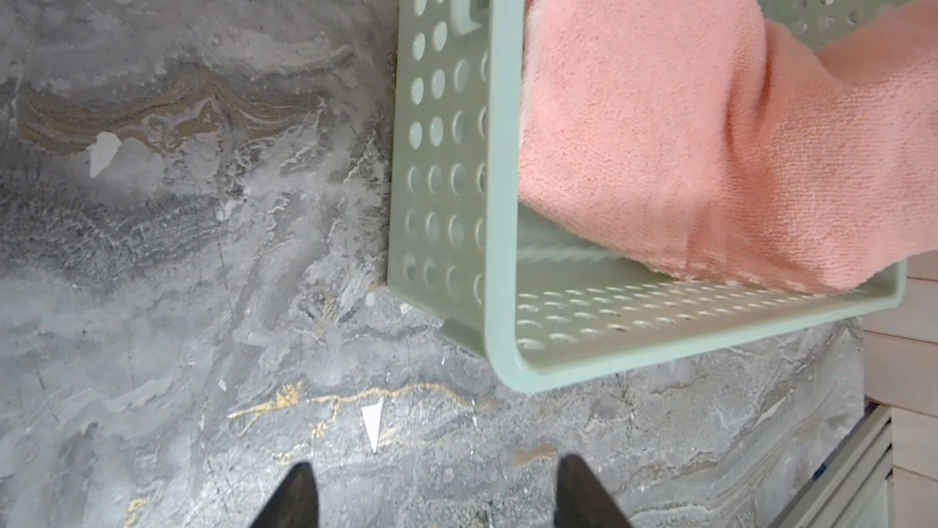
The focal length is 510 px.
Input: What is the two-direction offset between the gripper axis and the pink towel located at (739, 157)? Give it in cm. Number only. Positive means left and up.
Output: [-18, -3]
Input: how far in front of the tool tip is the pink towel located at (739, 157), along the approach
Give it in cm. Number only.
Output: 22
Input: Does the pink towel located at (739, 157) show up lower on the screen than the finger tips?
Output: no
